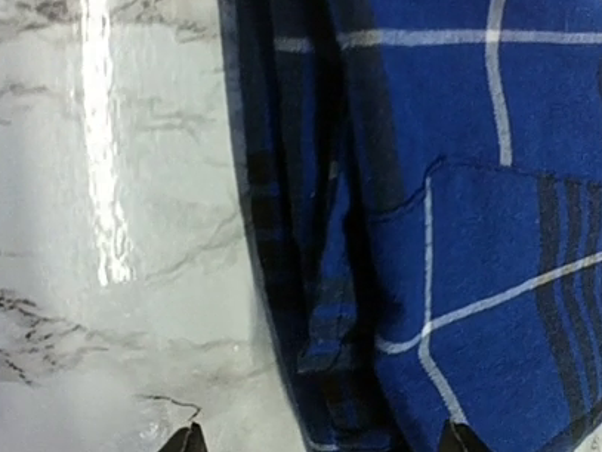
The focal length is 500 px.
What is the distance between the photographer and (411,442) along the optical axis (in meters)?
0.112

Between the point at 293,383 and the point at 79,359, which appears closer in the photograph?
the point at 79,359

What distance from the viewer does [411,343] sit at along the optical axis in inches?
4.20

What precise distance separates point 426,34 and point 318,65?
23mm

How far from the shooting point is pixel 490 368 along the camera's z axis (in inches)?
4.61

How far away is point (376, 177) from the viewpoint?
0.095 metres

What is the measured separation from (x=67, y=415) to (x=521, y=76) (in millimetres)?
134

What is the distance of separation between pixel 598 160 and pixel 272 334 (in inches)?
4.14

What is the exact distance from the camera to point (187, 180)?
0.364 feet

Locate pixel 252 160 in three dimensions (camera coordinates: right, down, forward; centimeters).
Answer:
(-1.2, -1.6, 11.8)

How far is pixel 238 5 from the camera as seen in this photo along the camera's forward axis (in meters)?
0.111

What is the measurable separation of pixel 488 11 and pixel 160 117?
0.077 metres

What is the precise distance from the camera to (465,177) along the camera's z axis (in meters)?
0.106

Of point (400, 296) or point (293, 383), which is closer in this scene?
point (400, 296)

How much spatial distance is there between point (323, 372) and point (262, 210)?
4.3 cm

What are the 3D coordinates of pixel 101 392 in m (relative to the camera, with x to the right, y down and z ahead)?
(-0.046, 0.039, 0.105)

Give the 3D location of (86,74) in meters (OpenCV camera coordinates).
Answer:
(-0.046, -0.032, 0.097)

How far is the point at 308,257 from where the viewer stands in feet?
0.354

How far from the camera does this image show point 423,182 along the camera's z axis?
0.099 m

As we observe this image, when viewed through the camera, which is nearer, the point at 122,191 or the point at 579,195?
the point at 122,191
